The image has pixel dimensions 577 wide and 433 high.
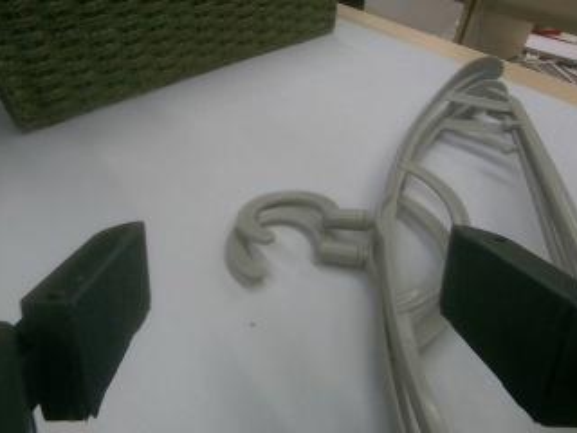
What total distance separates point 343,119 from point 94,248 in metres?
0.301

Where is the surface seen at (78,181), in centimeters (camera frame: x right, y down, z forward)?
(-15.6, -2.6, 28.0)

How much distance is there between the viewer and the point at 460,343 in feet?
0.669

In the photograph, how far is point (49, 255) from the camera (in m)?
0.231

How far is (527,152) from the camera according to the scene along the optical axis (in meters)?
0.280

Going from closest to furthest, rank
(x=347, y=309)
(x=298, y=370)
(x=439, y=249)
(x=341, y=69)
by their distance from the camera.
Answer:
(x=298, y=370)
(x=347, y=309)
(x=439, y=249)
(x=341, y=69)

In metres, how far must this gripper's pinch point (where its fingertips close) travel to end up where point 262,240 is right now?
0.122

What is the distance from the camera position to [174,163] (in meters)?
0.299

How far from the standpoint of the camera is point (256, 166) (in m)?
0.300

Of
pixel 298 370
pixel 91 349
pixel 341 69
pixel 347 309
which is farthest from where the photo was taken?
pixel 341 69

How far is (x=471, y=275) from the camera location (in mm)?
92

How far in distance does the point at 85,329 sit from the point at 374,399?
0.152 m

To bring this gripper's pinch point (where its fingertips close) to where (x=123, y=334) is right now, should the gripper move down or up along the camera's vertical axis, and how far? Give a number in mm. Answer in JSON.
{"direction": "down", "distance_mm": 19}

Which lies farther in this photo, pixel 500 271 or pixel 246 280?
pixel 246 280

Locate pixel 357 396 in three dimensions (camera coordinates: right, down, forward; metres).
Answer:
(0.032, 0.083, 0.183)

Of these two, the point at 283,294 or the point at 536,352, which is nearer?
the point at 536,352

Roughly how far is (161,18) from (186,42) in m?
0.034

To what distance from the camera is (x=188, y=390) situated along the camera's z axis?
180 millimetres

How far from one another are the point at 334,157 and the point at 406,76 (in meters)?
0.168

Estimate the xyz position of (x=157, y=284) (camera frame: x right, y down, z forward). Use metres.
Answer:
(-0.075, 0.039, 0.221)

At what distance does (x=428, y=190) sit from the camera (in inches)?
11.33

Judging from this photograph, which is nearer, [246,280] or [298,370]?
[298,370]

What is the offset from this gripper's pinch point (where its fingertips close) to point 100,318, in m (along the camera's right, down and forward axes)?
(-0.036, 0.013, -0.042)

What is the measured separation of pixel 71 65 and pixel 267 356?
28.7 cm

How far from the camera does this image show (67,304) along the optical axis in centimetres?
6.1

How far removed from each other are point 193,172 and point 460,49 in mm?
399

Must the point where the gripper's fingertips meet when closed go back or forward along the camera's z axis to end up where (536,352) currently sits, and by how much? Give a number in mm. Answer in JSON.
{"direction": "back", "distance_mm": 37}
